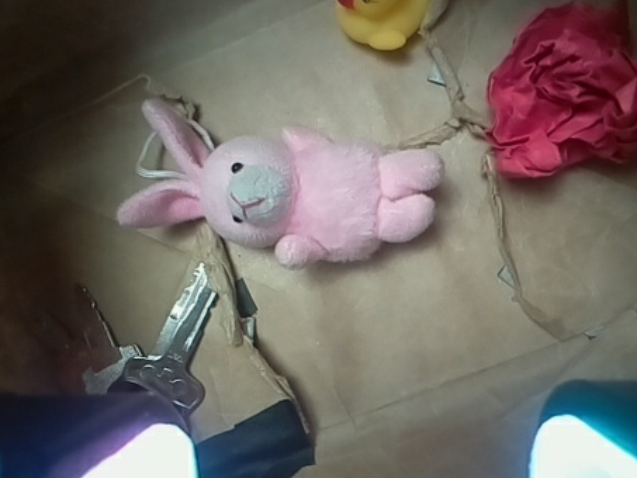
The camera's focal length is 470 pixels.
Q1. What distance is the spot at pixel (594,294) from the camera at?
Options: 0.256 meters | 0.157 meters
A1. 0.157 meters

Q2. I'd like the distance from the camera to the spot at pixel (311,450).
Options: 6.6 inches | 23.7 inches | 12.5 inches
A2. 6.6 inches

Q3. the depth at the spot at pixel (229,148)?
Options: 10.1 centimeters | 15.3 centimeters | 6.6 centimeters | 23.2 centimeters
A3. 15.3 centimeters

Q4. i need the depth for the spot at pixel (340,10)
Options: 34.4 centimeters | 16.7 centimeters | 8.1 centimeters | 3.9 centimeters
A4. 16.7 centimeters

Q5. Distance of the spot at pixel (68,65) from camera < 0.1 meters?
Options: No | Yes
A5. No

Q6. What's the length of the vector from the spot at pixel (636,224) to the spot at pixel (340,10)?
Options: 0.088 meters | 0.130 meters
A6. 0.130 meters

